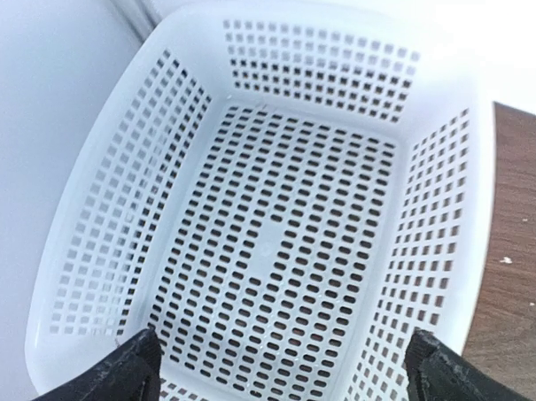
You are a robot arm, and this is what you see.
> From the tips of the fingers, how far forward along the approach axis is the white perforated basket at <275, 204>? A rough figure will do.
0.18 meters
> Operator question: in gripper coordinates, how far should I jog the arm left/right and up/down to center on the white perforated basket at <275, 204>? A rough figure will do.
0.01 meters left / 0.03 meters down
